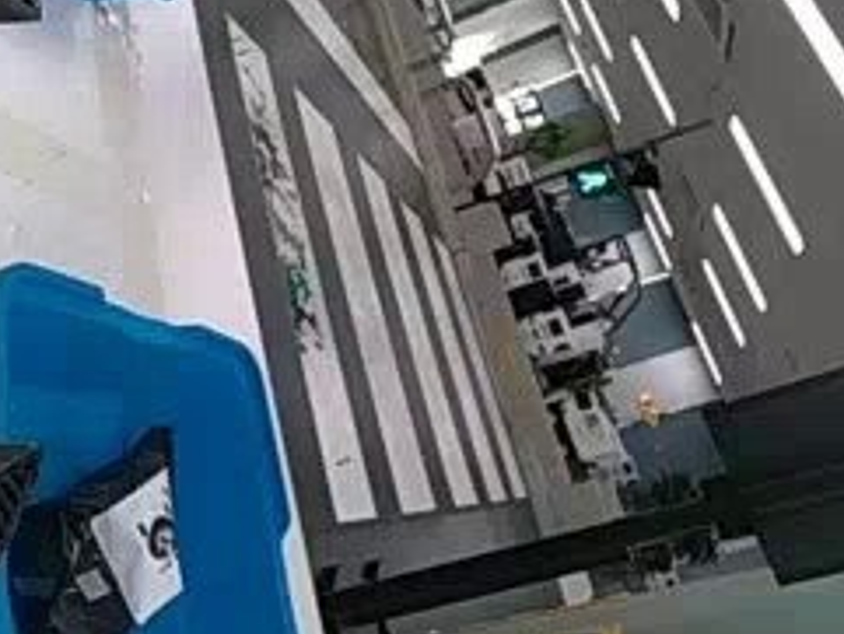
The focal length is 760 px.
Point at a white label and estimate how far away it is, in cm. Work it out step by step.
Position in the image: (138, 523)
Opposite edges: (128, 500), (172, 595)
Apparent span = √((172 − 128)² + (595 − 500)²) = 105 px
Physical span ≈ 5.4 cm
Depth = focal length × physical span ÷ apparent span = 760 × 5.4 ÷ 105 = 39.1 cm
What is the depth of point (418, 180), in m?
6.863
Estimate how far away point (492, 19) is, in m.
7.939
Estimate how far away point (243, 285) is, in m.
0.730
